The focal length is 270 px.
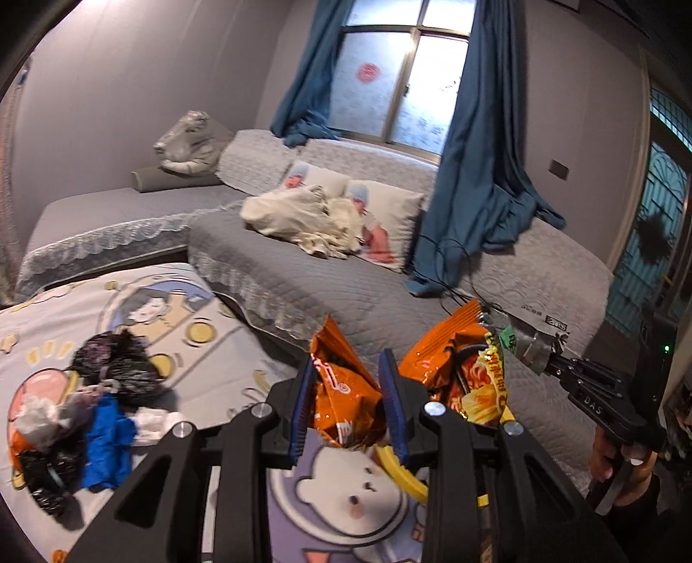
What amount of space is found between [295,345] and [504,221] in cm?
103.0

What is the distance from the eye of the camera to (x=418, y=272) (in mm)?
1058

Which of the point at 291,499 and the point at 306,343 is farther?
the point at 306,343

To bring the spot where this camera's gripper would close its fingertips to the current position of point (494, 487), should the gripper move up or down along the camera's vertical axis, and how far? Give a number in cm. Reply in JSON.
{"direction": "down", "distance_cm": 2.1}

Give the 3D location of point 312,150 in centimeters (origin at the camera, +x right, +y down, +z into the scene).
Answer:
(-20.9, -89.2, 147.0)

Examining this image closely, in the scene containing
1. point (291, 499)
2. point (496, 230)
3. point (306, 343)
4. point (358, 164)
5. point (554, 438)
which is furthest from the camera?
point (358, 164)

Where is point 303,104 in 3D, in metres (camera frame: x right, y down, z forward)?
(-0.307, -1.352, 1.516)

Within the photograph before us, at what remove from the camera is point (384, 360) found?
0.365 feet

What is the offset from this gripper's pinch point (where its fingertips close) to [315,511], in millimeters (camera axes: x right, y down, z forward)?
(-29, 165, 54)

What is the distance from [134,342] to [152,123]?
205.5 cm

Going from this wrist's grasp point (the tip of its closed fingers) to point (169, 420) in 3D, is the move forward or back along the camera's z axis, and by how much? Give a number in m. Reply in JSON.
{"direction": "forward", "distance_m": 0.065}

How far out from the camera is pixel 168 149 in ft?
4.43

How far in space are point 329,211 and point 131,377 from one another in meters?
1.06

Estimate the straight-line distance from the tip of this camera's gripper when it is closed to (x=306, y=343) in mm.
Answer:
758

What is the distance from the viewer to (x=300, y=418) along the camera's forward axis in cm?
7.9

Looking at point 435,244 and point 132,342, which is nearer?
point 132,342

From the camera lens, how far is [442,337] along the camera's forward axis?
13.9cm

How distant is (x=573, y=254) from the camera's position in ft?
2.96

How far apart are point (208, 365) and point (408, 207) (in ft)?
3.38

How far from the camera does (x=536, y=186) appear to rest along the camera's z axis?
110.5 cm

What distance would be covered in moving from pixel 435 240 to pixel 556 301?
645mm

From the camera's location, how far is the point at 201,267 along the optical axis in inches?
44.10

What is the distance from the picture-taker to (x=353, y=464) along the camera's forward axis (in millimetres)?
248

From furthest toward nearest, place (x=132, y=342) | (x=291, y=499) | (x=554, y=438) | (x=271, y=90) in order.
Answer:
1. (x=271, y=90)
2. (x=554, y=438)
3. (x=132, y=342)
4. (x=291, y=499)

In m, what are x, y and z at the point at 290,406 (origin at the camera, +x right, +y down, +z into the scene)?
(-0.019, 0.037, 0.081)

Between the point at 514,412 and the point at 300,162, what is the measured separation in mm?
1543

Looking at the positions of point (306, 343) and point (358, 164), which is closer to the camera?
point (306, 343)
